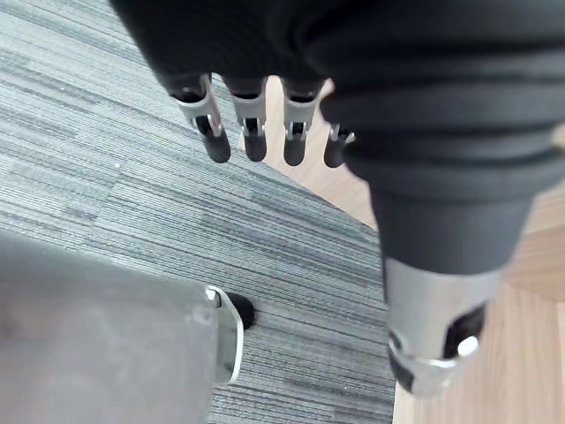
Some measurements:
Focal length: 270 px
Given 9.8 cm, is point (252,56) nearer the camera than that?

Yep.

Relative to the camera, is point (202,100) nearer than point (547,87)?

Nope.

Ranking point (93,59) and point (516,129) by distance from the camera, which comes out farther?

Point (93,59).

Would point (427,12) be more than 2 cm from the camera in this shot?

Yep.

